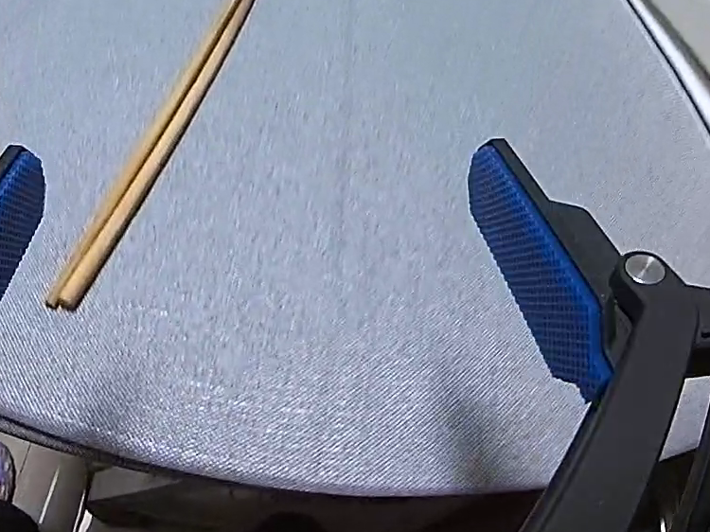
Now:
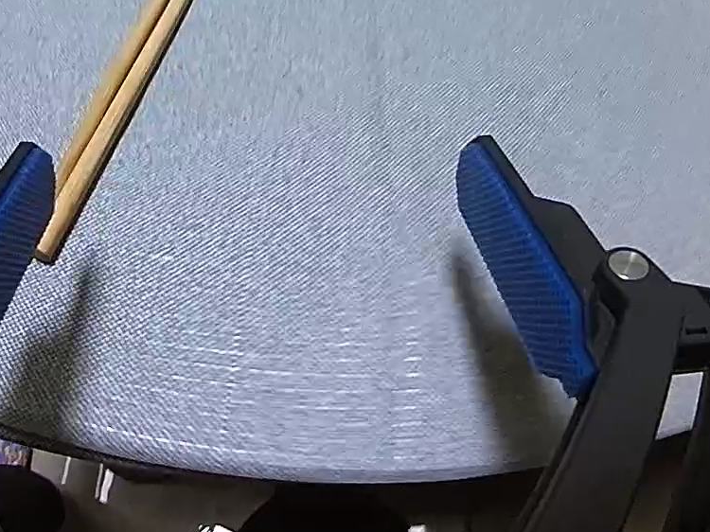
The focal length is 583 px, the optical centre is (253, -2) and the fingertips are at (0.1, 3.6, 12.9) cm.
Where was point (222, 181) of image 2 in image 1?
[209, 258]
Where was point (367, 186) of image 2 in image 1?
[322, 270]
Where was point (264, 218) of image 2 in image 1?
[239, 289]
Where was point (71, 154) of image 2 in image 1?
[93, 228]
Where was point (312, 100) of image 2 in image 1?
[287, 200]
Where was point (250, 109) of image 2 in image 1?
[237, 203]
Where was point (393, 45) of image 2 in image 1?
[359, 158]
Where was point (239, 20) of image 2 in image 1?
[235, 128]
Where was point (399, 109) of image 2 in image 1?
[356, 211]
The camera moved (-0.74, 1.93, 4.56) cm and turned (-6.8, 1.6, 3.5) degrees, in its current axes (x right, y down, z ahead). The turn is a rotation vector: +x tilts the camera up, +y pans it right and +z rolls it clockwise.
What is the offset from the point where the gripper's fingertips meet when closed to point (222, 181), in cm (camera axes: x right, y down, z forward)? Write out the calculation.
Match in image 1: (209, 258)
Lens distortion: too large to triangulate
Depth by eye ≈ 15.3 cm
Right of the camera ≈ -0.8 cm
Down from the camera ≈ 5.0 cm
Offset = (right, down, depth) − fingertips = (-0.8, 5.0, 15.3) − (0.1, 3.6, 12.9) = (-0.9, 1.4, 2.4) cm
Between the fingers? no
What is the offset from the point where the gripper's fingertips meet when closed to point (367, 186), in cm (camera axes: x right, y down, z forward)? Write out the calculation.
Match in image 1: (322, 270)
Lens distortion: large, but it has little effect on this depth
Without the rotation = (322, 270) rotated by (6.8, -1.6, -3.5) degrees = (316, 185)
Parallax in x = 316 − 367 = -51 px
Pixels from centre = 316 − 253 = 63 px
Depth = (focal length × move right − pixels from centre × move ahead) / parallax = (583 × (-0.74) − 63 × 4.56) / (-51) = (-431.42 − 287.28) / (-51) = -718.7 / (-51) = 14.1 cm
Right of the camera ≈ 2.9 cm
Down from the camera ≈ 4.8 cm
Offset = (right, down, depth) − fingertips = (2.9, 4.8, 14.1) − (0.1, 3.6, 12.9) = (2.8, 1.2, 1.2) cm
Between the fingers? maybe
